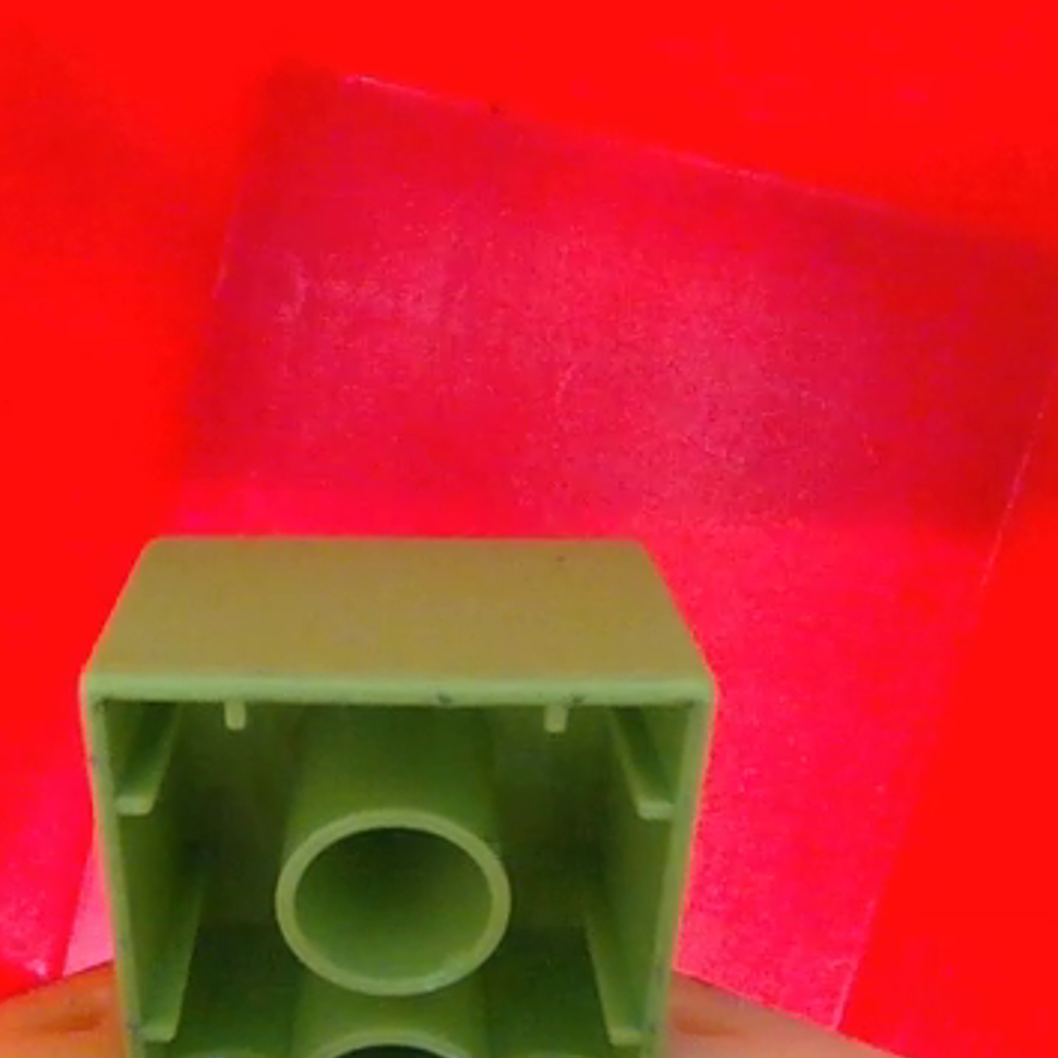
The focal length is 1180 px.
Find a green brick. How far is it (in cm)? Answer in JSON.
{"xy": [396, 766], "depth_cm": 6.8}
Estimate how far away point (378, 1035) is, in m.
0.072
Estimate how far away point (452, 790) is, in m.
0.068
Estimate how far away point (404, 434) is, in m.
0.134
